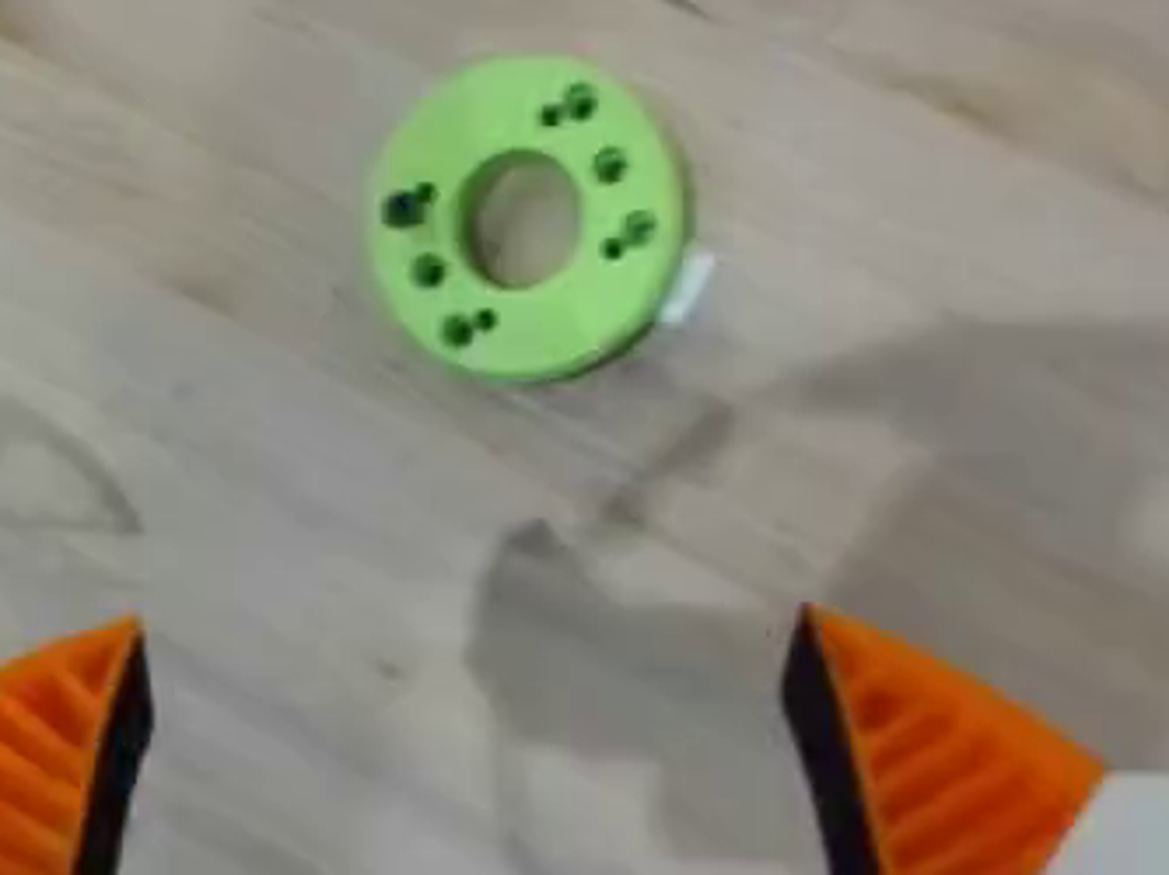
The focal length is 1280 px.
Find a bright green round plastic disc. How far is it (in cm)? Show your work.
Position in the image: (519, 106)
Edge pixels: (528, 57), (528, 379)
Span in pixels = 379 - 57 = 322 px
True span ≈ 8.7 cm
Depth = focal length · true span / span in pixels = 1280 · 8.7 / 322 = 34.6 cm
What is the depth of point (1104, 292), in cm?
34.0
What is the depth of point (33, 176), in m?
0.415
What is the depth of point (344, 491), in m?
0.402
